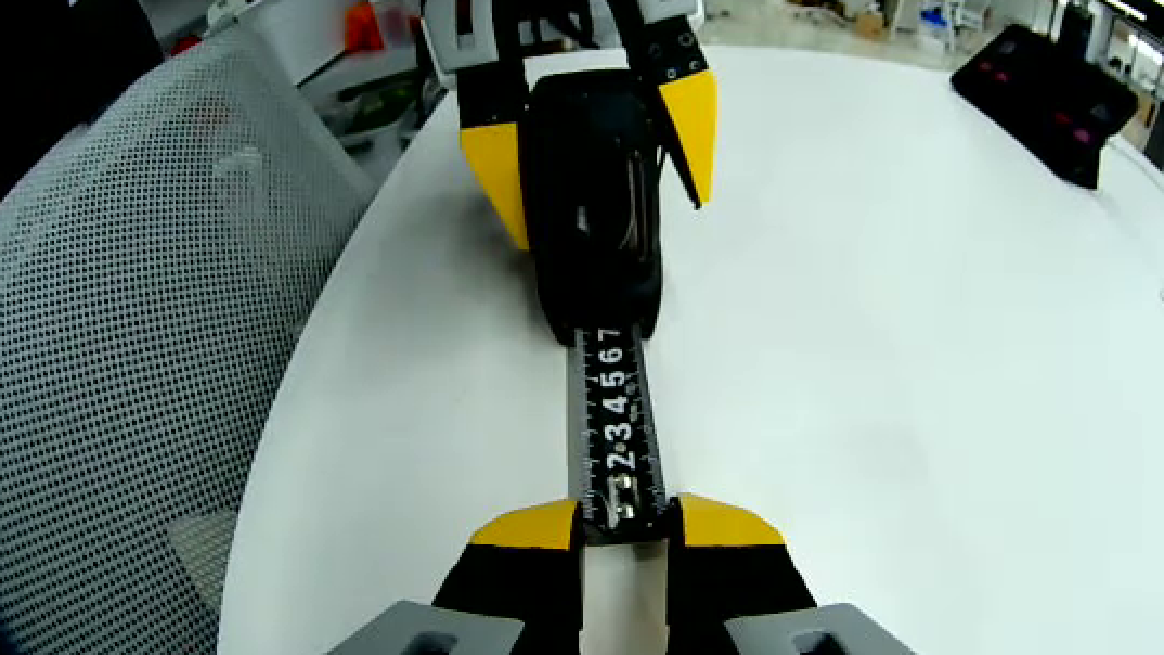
The black tape measure at <625, 502> is at a depth of 0.12 meters.
